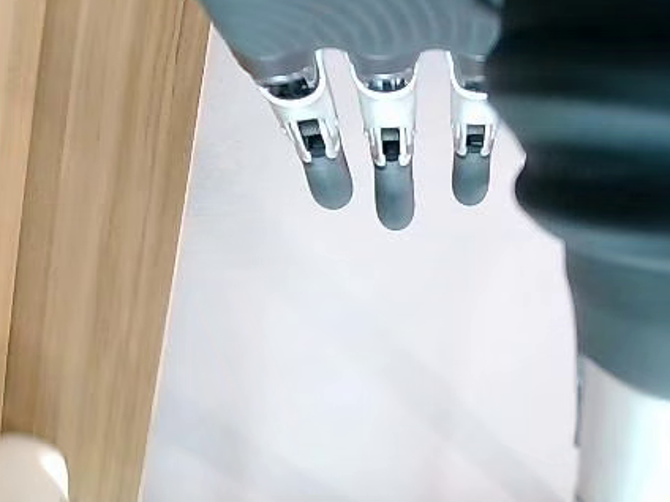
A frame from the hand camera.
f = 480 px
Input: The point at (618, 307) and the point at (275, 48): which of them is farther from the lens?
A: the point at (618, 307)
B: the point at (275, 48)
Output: B
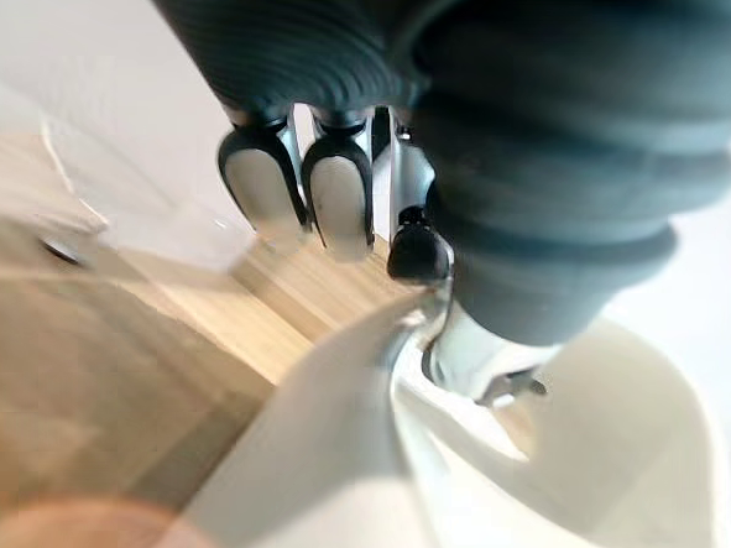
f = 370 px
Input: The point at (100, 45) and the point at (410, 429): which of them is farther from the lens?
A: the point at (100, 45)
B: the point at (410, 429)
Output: A
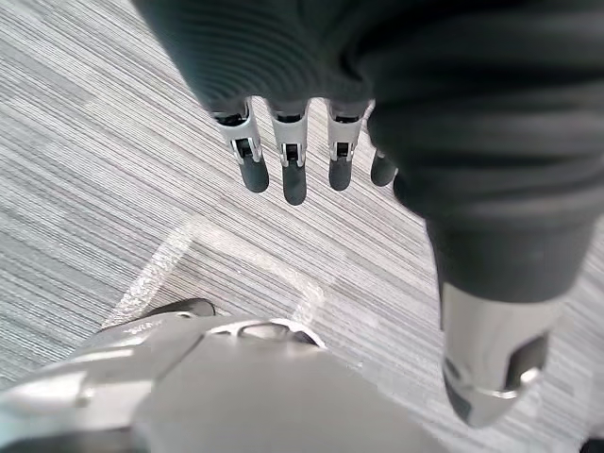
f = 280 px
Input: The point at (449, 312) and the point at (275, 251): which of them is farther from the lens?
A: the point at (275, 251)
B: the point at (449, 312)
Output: A
